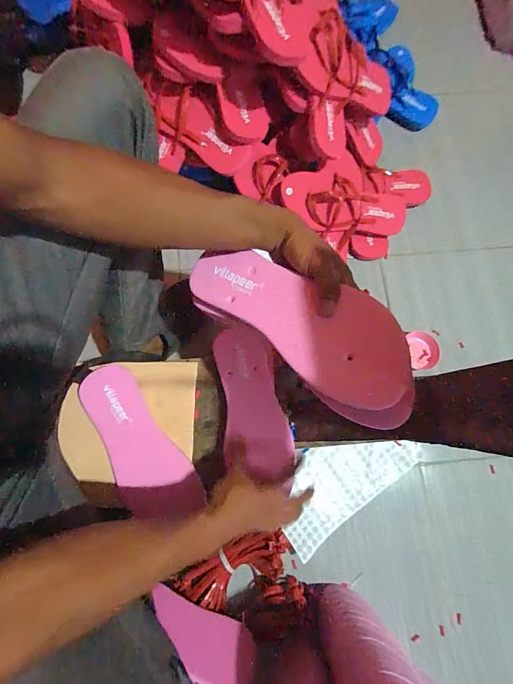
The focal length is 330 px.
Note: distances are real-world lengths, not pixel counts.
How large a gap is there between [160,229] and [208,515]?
29.0 cm

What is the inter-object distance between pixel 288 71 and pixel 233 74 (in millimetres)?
82

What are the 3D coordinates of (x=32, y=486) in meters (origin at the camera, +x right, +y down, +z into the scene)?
(-0.226, 0.146, 0.335)

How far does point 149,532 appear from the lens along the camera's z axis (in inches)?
12.19

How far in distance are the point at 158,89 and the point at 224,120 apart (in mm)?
112

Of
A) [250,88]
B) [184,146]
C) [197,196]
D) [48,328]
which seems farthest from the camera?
[184,146]

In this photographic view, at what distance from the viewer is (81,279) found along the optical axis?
36.2 cm

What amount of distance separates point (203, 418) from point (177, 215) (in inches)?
11.47

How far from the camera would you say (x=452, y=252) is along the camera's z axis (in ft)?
2.126

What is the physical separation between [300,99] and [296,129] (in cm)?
4.4

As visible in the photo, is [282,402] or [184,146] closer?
[282,402]

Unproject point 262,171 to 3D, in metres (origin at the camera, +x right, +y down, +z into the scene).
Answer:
(0.011, -0.321, 0.623)

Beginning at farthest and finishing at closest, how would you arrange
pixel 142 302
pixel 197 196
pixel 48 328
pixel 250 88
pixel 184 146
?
pixel 184 146, pixel 250 88, pixel 142 302, pixel 48 328, pixel 197 196

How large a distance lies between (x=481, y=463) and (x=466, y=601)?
0.218 m

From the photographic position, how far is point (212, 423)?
1.619ft

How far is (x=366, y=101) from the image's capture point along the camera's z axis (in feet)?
1.824

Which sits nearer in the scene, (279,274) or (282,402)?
(279,274)

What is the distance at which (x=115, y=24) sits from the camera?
1.591ft

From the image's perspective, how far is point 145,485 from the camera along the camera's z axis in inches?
17.53

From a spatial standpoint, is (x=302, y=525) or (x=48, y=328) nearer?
(x=48, y=328)

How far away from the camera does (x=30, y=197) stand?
0.793 ft

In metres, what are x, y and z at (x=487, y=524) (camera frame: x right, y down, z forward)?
(0.392, 0.310, 0.562)

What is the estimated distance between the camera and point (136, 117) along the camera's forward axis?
1.056 ft
